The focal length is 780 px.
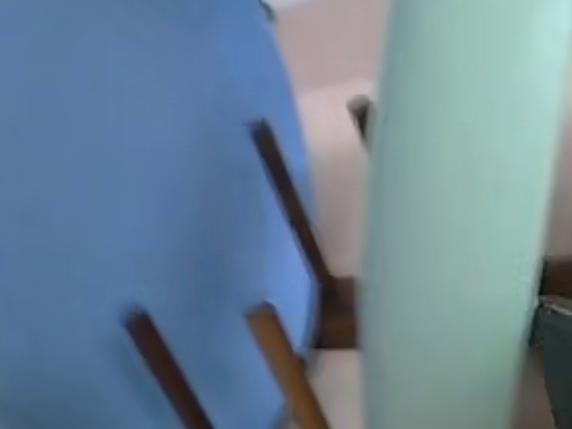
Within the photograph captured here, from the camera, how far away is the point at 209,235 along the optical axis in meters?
0.273

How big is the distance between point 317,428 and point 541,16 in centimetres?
13.3

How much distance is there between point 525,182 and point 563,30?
0.060 feet

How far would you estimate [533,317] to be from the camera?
0.352ft

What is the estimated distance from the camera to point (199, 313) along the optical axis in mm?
261

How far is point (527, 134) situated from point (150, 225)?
164mm

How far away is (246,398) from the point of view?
265 millimetres

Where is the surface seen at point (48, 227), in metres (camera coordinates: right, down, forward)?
(-0.065, 0.003, 0.208)

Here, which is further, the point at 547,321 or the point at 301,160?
the point at 301,160

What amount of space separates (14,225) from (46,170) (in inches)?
0.84

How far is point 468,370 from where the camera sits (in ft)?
0.367

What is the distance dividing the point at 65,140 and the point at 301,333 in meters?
0.119

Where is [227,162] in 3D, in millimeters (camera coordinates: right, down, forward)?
(-22, -19, 289)

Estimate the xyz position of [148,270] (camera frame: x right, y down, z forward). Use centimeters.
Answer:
(-4.4, 1.8, 24.3)

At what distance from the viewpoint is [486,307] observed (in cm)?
10.8

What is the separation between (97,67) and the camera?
0.776 ft

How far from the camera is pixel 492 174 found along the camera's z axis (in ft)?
0.343

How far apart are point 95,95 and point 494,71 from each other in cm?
15.7

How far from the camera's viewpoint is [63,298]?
0.209 metres
